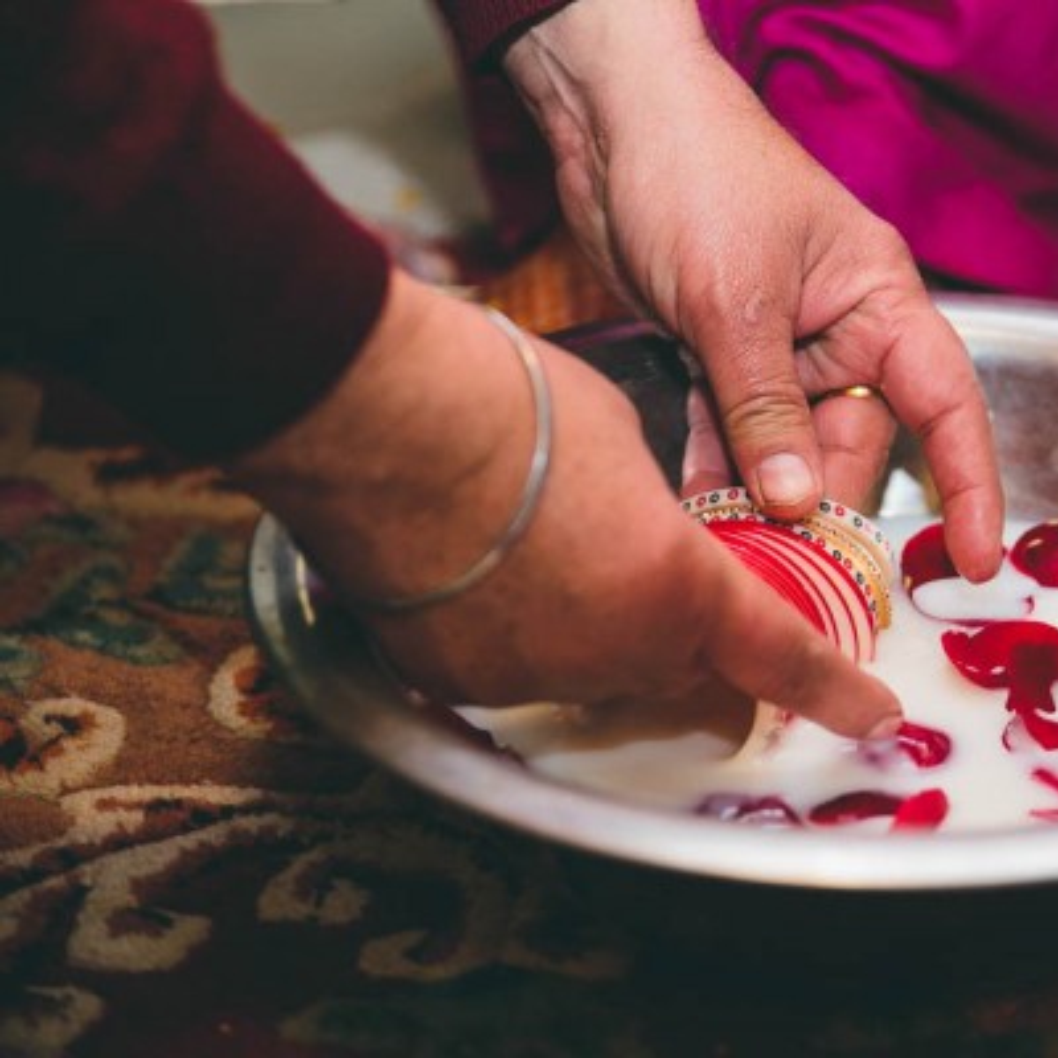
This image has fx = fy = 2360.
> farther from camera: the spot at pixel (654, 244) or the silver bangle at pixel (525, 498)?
Probably the spot at pixel (654, 244).
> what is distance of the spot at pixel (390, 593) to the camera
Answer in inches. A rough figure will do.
Around 23 in.
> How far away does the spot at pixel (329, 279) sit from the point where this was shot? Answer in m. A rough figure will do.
Depth: 0.55 m.
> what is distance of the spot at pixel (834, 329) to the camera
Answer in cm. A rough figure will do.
Maybe 81 cm.
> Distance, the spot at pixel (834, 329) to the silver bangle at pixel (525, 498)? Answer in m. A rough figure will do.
0.25 m or so.
